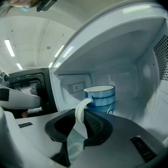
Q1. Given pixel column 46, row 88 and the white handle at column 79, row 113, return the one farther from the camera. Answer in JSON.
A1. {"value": "pixel column 46, row 88"}

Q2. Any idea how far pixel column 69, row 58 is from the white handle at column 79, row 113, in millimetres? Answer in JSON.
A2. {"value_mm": 113}

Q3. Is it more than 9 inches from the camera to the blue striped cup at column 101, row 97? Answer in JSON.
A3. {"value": false}

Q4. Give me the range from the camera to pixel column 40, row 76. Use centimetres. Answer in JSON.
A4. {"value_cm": 15.0}

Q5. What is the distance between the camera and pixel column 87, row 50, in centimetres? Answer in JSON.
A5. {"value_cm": 7.3}

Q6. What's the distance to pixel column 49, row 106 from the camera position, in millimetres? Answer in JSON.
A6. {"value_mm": 167}

